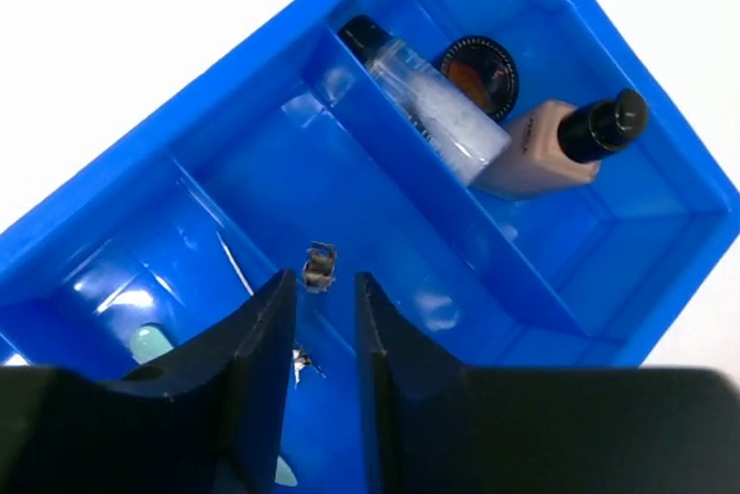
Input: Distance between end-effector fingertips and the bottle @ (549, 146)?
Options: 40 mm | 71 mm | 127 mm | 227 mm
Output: 127 mm
